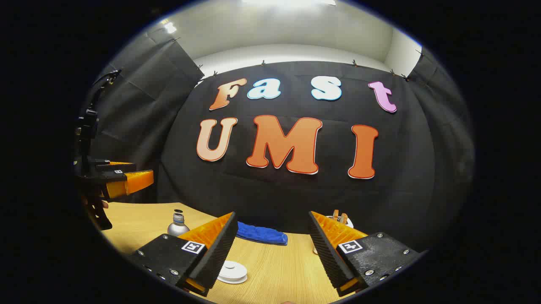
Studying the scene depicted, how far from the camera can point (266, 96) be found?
2.796 ft

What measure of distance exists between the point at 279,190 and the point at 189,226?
500mm

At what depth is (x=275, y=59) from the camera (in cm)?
118.4

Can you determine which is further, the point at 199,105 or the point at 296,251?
the point at 199,105

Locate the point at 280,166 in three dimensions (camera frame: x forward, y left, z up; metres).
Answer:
(0.665, -0.045, -0.062)

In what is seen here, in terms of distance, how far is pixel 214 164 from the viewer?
764mm

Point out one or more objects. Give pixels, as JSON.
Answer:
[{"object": "knob", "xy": [229, 264]}]

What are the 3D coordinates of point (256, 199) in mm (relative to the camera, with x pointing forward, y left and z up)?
(670, 81, -258)

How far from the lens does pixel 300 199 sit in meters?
0.618

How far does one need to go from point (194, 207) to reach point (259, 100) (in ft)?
3.046

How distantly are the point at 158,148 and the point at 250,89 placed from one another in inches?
36.15

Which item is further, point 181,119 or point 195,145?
point 181,119

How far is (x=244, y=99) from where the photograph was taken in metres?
0.893

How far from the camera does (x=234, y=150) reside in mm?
754

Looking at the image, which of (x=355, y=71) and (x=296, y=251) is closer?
(x=296, y=251)

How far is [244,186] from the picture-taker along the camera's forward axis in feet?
2.275

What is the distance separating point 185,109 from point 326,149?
1.234 meters

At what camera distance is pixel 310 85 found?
2.581ft
